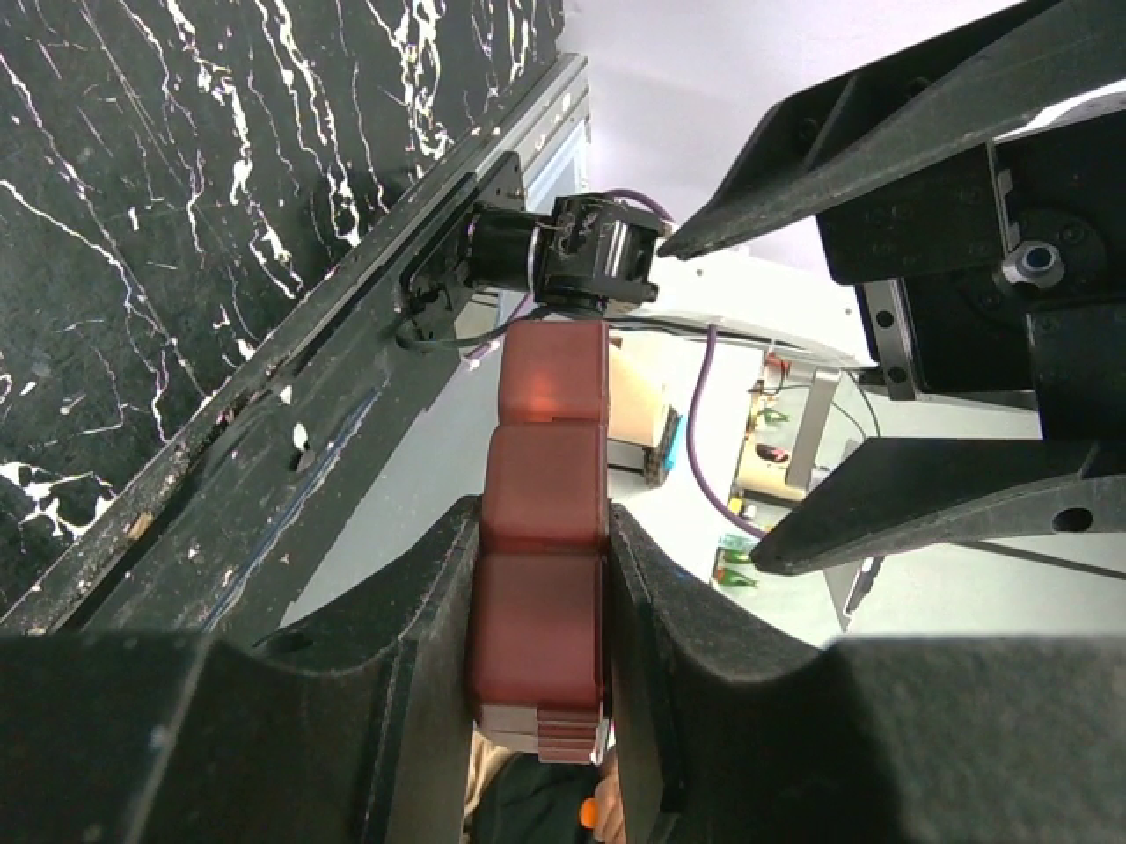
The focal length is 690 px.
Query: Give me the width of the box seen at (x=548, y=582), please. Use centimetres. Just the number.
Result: 2
